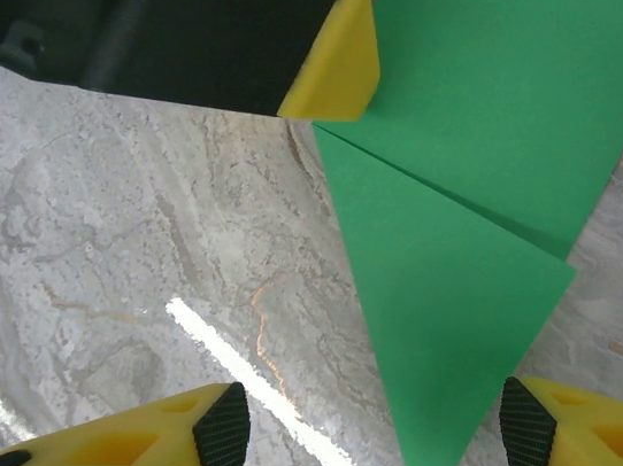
how much do we shift the wrist sideways to center the fingers on the green paper seen at (x=524, y=64)
Reply in plain English. Estimate: 52 mm to the right.
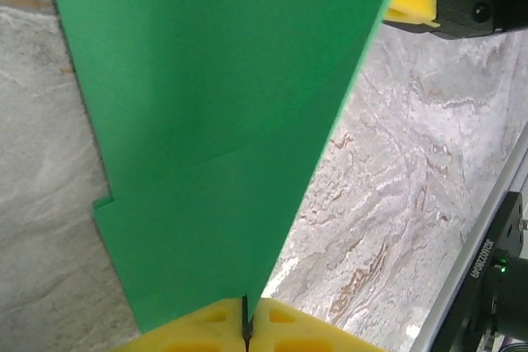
how much do we shift the wrist sideways to center the fingers on the green paper seen at (x=218, y=53)
Reply in plain English. Estimate: 7 mm to the left.
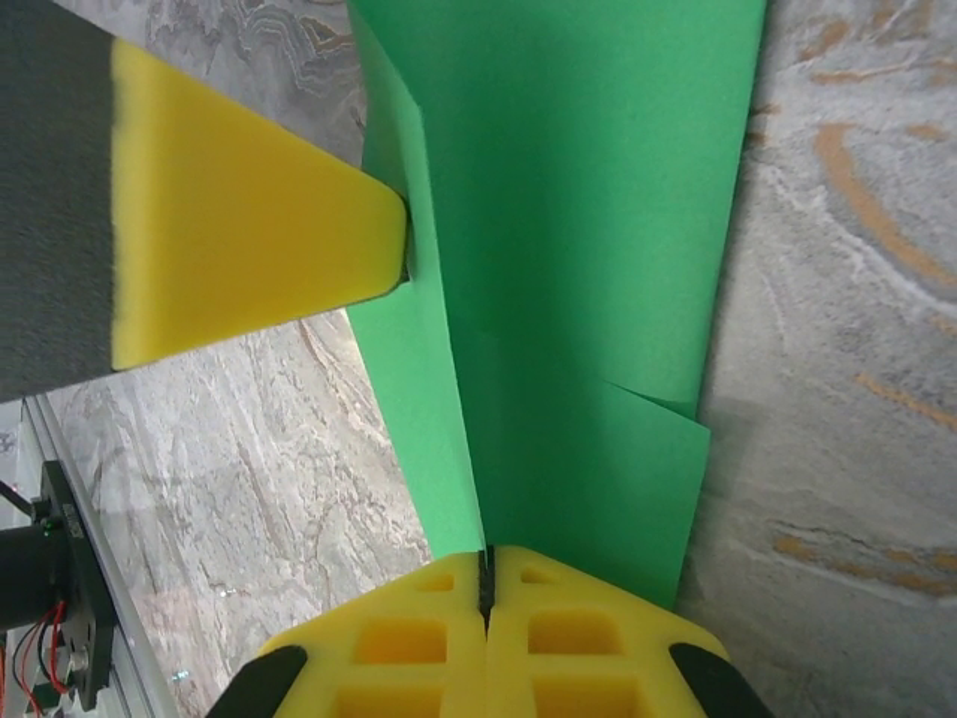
how much do we shift the wrist sideways to center the fingers on the green paper seen at (x=570, y=133)
Reply in plain English. Estimate: 13 mm to the right.
